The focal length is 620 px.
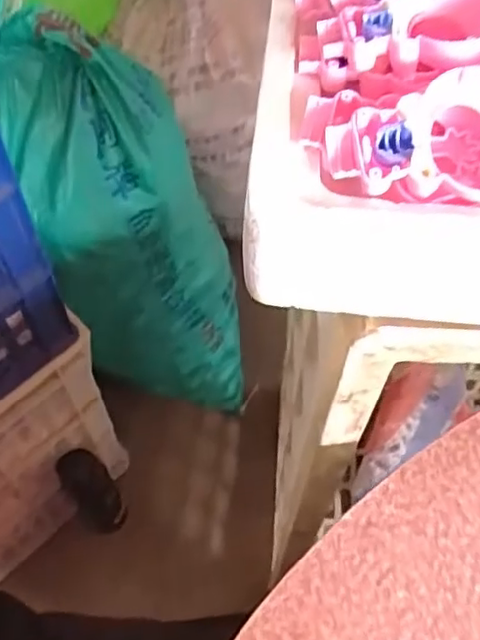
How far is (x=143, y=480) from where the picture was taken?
3.766 ft

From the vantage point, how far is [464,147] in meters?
0.28

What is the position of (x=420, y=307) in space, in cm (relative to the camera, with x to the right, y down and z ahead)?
(8.0, -0.6, 27.3)

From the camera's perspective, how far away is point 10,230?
0.58 m

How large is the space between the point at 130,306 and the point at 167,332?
104 millimetres

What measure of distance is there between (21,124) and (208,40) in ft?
1.09

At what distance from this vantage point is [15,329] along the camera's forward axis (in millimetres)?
687

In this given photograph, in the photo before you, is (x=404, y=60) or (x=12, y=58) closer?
(x=404, y=60)

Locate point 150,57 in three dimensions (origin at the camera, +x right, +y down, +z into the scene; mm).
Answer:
(-140, -411, 956)

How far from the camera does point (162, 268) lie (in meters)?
0.90

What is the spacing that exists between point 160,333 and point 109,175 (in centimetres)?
31.1

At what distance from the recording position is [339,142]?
0.26m

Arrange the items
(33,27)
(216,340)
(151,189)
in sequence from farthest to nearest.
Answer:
(216,340)
(151,189)
(33,27)

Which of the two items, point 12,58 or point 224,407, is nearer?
point 12,58

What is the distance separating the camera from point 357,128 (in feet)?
0.85

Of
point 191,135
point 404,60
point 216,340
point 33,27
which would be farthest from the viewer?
point 216,340

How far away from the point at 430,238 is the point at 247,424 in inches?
37.09

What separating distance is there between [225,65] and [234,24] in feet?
0.19

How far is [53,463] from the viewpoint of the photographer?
948 mm

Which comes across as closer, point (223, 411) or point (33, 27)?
point (33, 27)

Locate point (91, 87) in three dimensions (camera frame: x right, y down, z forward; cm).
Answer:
(-16.7, -26.2, 69.3)

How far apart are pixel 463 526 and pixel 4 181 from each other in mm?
453

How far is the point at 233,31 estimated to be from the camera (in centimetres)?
89.8
